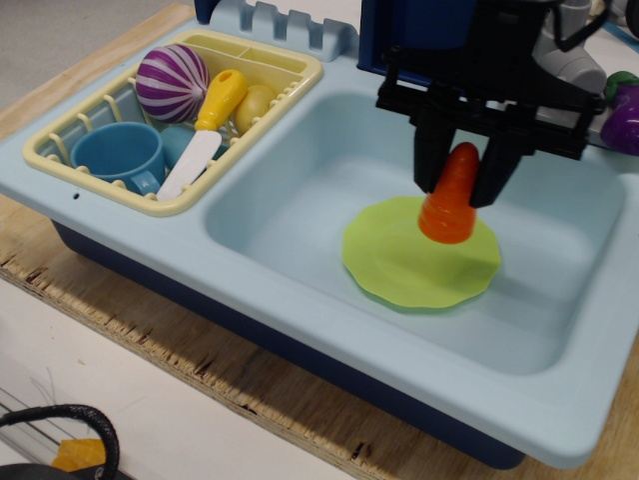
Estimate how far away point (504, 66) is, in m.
0.260
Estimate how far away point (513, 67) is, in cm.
25.9
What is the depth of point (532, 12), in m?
0.242
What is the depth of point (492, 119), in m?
0.285
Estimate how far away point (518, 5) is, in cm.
23.4
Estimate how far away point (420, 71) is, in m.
0.279
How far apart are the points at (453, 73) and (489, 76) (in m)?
0.018
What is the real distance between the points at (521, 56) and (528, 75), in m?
0.029
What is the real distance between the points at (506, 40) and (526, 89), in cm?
2.9
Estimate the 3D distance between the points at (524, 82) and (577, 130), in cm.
3.2
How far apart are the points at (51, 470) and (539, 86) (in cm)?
27.5
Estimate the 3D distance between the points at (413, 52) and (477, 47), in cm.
3.9
